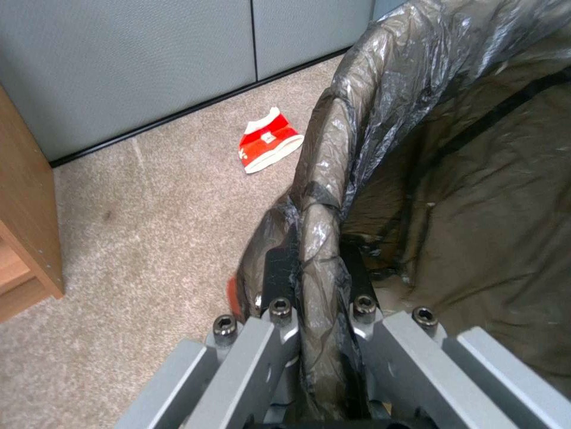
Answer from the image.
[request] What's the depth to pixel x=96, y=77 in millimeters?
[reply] 688 mm.
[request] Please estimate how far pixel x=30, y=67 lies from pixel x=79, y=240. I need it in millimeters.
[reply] 300 mm.
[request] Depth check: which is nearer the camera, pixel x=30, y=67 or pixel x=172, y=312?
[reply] Pixel x=172, y=312.
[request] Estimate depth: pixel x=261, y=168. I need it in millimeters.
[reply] 711 mm.
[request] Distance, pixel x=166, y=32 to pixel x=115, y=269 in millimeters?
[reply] 437 mm.
